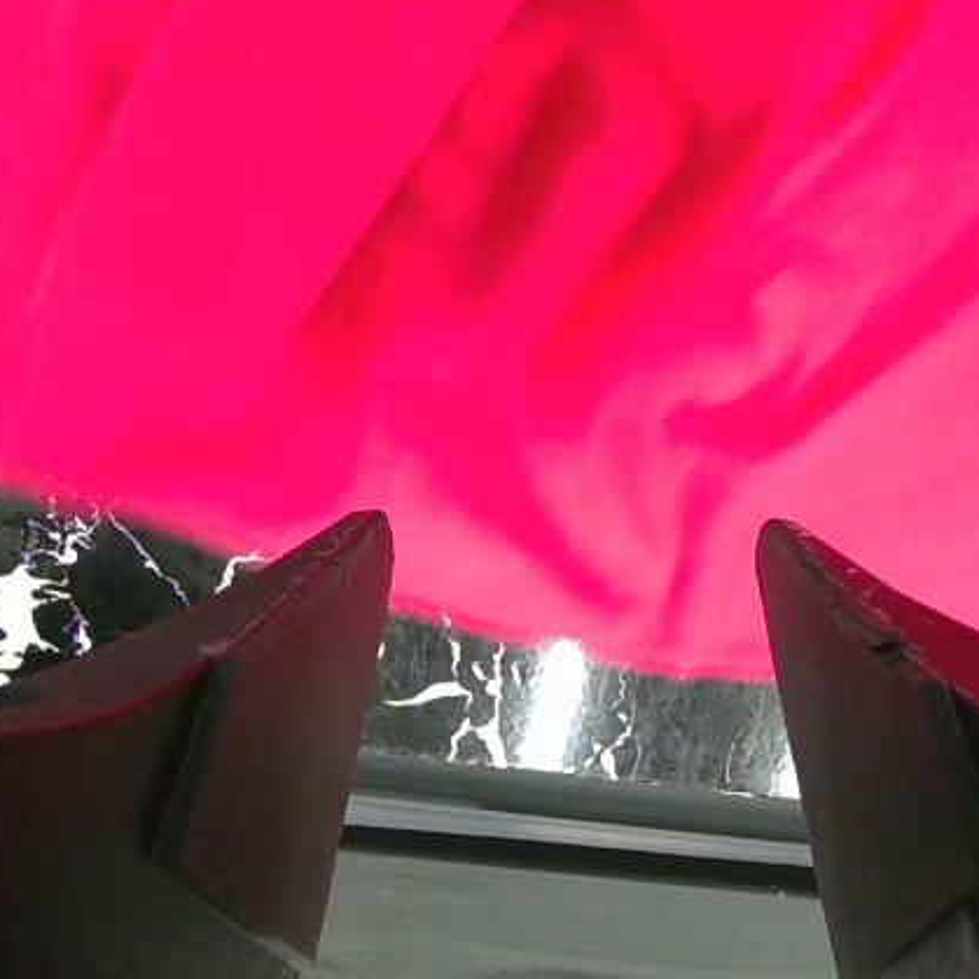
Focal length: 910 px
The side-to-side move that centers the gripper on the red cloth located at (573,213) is 0.1 cm to the left.
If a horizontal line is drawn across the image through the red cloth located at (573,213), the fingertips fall below it.
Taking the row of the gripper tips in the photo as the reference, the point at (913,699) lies below it.
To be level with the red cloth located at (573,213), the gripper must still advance 7.1 cm.
